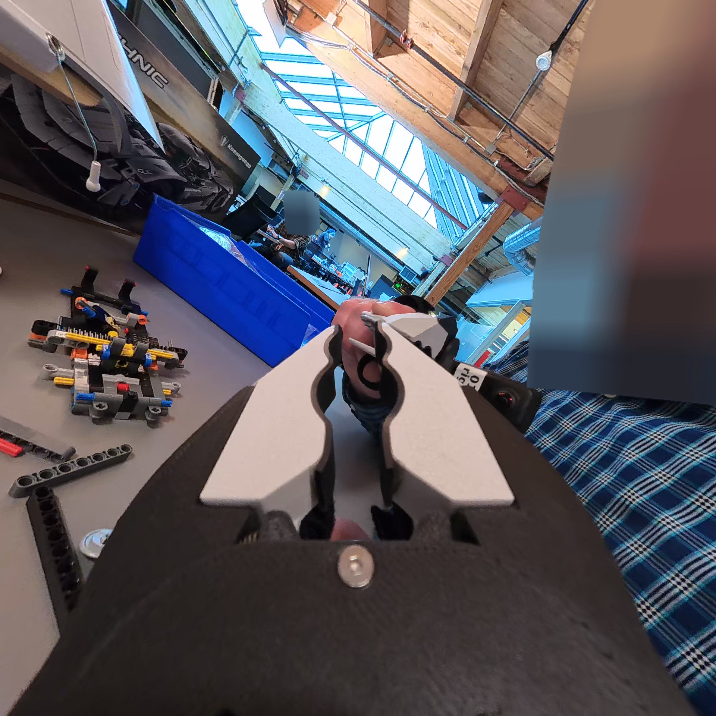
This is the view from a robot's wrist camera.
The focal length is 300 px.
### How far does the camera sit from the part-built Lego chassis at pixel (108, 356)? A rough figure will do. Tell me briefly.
About 9 in.

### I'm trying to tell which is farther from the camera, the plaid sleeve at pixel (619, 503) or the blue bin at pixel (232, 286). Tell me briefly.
Probably the blue bin.

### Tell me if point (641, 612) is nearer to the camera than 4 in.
no

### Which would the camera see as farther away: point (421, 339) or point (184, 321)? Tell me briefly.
It would be point (184, 321).

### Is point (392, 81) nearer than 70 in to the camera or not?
no

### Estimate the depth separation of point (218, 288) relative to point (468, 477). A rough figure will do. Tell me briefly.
15 in farther.

